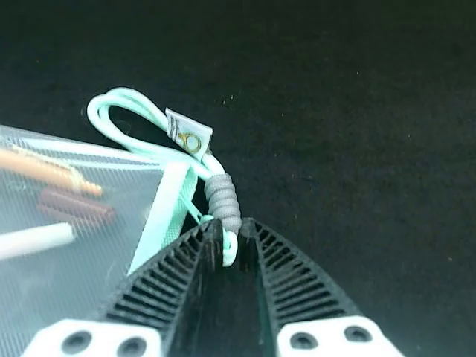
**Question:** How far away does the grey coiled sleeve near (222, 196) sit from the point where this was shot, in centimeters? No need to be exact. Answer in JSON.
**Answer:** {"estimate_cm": 17}

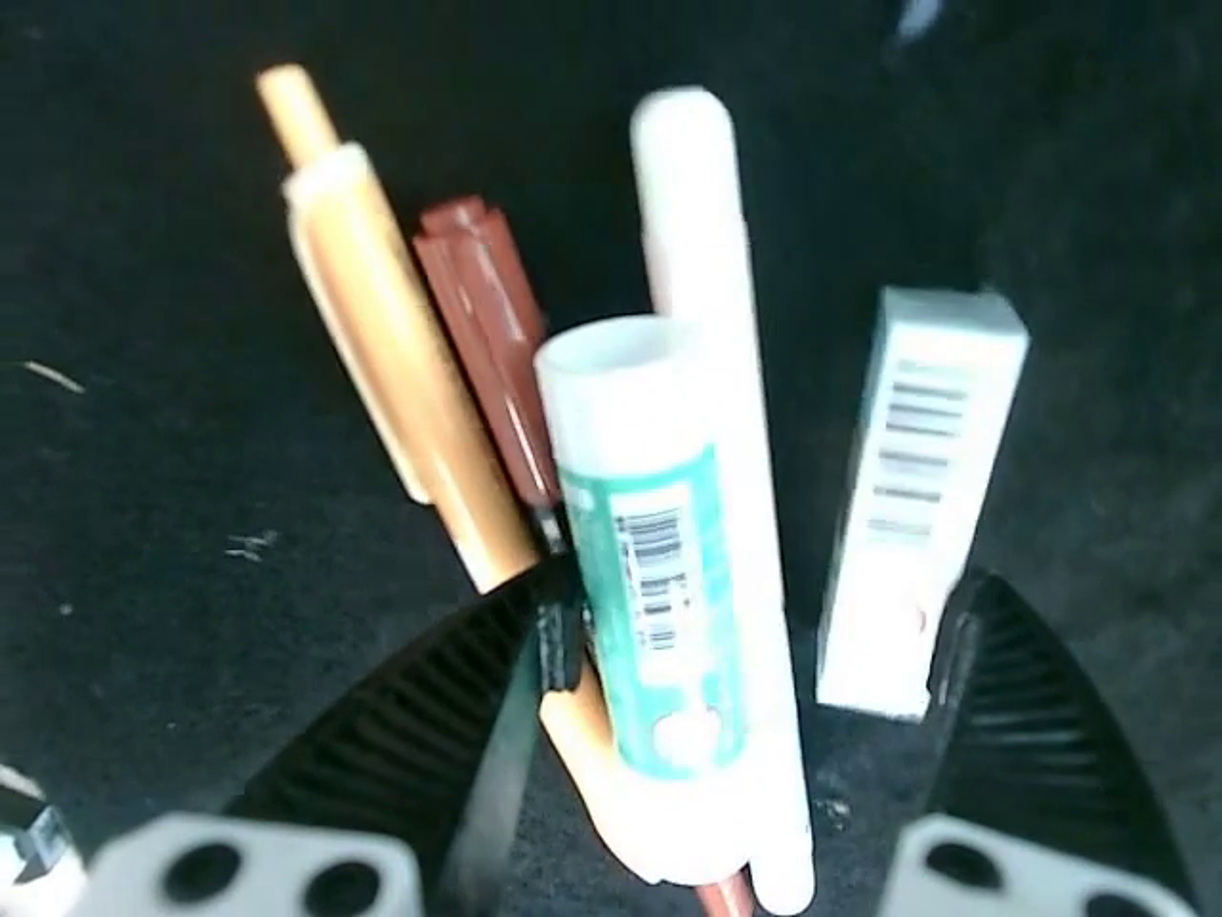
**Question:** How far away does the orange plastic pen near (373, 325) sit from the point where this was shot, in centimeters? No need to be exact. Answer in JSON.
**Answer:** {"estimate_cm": 12}

